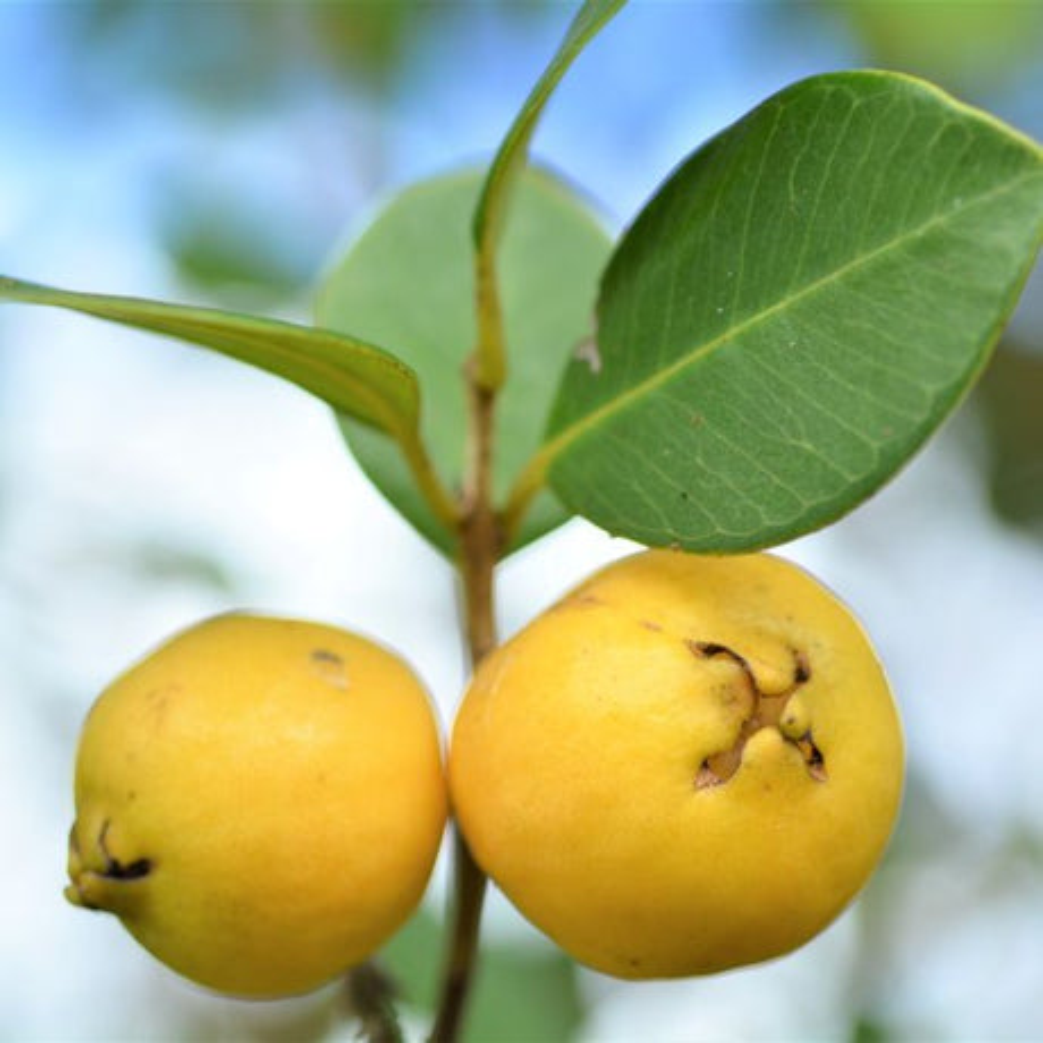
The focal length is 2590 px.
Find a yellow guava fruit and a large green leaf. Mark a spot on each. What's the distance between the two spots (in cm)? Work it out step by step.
Yellow guava fruit: at (681, 765), depth ≈ 18.7 cm
Large green leaf: at (441, 325), depth ≈ 25.3 cm
Gap in the image plane ≈ 4.2 cm
Depth gap = 25.3 − 18.7 = 6.6 cm
Straight-line distance = √(gap in the image plane² + depth gap²) = √(4.2² + 6.6²) = 7.8 cm
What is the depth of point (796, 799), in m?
0.190
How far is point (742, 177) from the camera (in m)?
0.195
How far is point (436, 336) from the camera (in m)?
0.253
